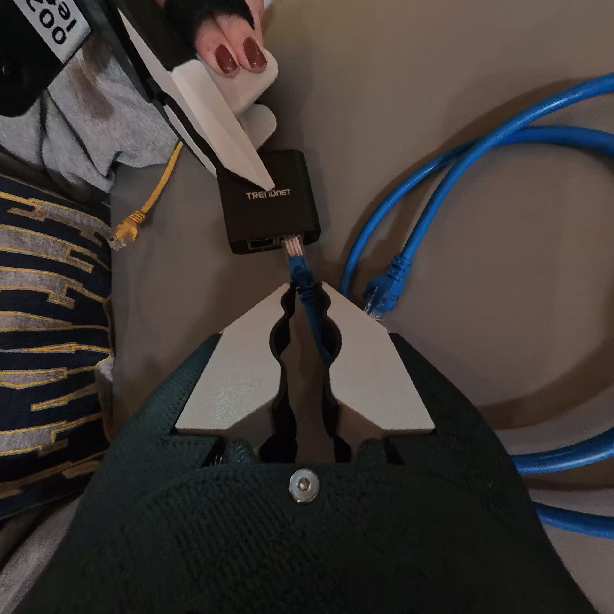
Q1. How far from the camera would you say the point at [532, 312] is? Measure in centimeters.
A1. 10.7

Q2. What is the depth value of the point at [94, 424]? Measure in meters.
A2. 0.242

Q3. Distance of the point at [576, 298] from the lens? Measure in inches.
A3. 4.0

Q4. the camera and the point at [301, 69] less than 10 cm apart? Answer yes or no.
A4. no

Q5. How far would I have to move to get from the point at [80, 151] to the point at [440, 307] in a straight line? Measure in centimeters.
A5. 37.8

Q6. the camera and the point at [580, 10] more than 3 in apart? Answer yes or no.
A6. yes

